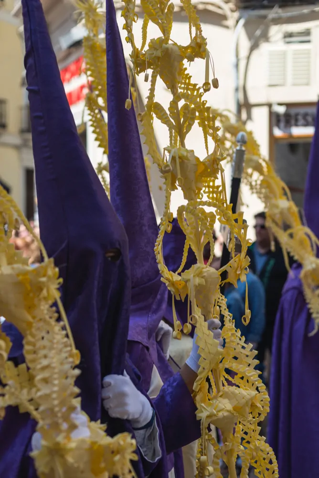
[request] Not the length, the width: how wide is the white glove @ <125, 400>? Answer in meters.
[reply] 0.093 m
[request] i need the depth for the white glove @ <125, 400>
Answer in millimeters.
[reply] 2396 mm
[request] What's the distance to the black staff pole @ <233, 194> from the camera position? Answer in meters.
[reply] 3.108 m
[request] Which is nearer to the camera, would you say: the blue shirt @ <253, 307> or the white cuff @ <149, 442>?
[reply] the white cuff
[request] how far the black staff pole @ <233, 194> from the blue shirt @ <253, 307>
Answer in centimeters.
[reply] 175.1 cm
